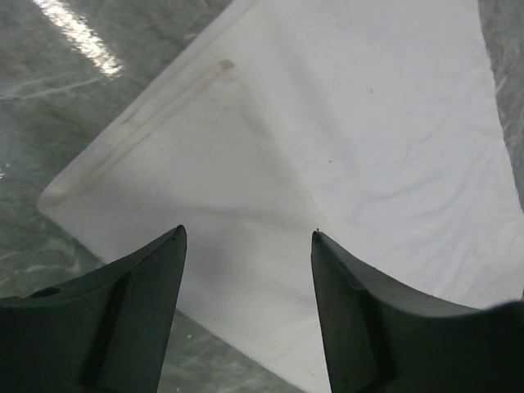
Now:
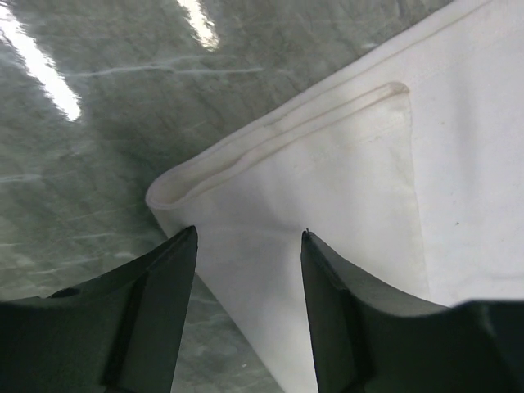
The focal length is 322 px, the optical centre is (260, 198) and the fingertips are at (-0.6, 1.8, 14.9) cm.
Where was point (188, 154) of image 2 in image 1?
[61, 164]
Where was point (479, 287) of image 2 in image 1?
[373, 209]
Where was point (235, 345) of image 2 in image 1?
[175, 320]
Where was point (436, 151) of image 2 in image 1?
[283, 107]
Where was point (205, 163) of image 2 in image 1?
[79, 168]
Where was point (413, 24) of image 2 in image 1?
[221, 10]
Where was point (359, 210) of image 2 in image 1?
[235, 171]
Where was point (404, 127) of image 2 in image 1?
[245, 94]
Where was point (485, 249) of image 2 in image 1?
[364, 176]
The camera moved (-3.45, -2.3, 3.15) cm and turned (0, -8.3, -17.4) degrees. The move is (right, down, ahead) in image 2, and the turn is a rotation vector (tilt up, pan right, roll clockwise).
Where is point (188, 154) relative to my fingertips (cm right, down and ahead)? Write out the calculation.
Match in image 1: (61, 164)
Lens distortion: small
With the camera's turn undone = (61, 164) rotated by (0, 8.3, 17.4) degrees = (137, 119)
Parallax in x = 137 - 188 = -51 px
Pixels from centre = 137 - 260 = -123 px
Depth = (focal length × move right - pixels from centre × move ahead) / parallax = (322 × (-3.45) - (-123) × 3.15) / (-51) = (-1110.9 - (-387.45)) / (-51) = -723.45 / (-51) = 14.2 cm
Right of the camera = (x - centre x) × depth / focal length = (188 - 260) × 14.2 / 322 = -3.2 cm
Down from the camera = (y - centre y) × depth / focal length = (154 - 198) × 14.2 / 322 = -1.9 cm
Offset = (right, down, depth) - fingertips = (-3.2, -1.9, 14.2) - (-0.6, 1.8, 14.9) = (-2.6, -3.7, -0.7) cm
Is that point where the fingertips would close? no
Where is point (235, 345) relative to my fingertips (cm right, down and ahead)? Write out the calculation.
Match in image 1: (175, 320)
Lens distortion: small
With the camera's turn undone = (175, 320) rotated by (0, 8.3, 17.4) degrees = (192, 293)
Parallax in y = 293 - 345 = -52 px
Pixels from centre = 293 - 198 = 95 px
Depth = (focal length × move down - pixels from centre × move ahead) / parallax = (322 × (-2.3) - 95 × 3.15) / (-52) = (-740.6 - 299.25) / (-52) = -1039.85 / (-52) = 20.0 cm
Right of the camera = (x - centre x) × depth / focal length = (235 - 260) × 20.0 / 322 = -1.6 cm
Down from the camera = (y - centre y) × depth / focal length = (345 - 198) × 20.0 / 322 = 9.1 cm
Offset = (right, down, depth) - fingertips = (-1.6, 9.1, 20.0) - (-0.6, 1.8, 14.9) = (-1.0, 7.3, 5.1) cm
Is that point where the fingertips would close? no
